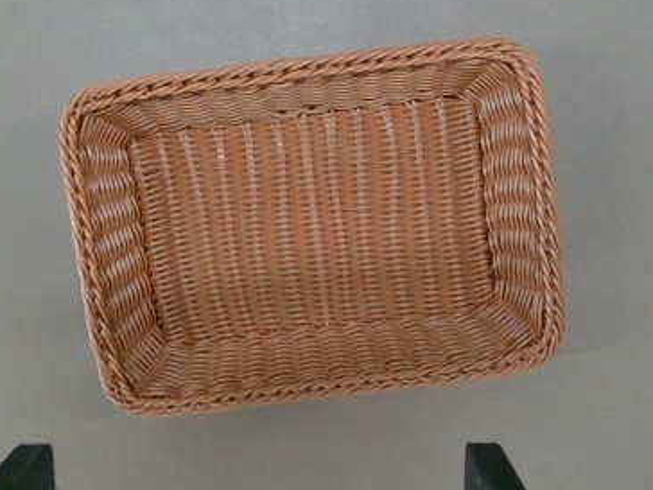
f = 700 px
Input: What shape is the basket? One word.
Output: Rectangular
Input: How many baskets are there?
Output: There is one basket.
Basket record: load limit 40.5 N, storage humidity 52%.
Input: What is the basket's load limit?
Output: The basket's load limit is 40.5 N.
Input: From pixel [415, 63], how far is the brown basket at [533, 209]? Use cm.
Output: Close to 13.3 cm.
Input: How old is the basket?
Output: Can't tell from the photo.
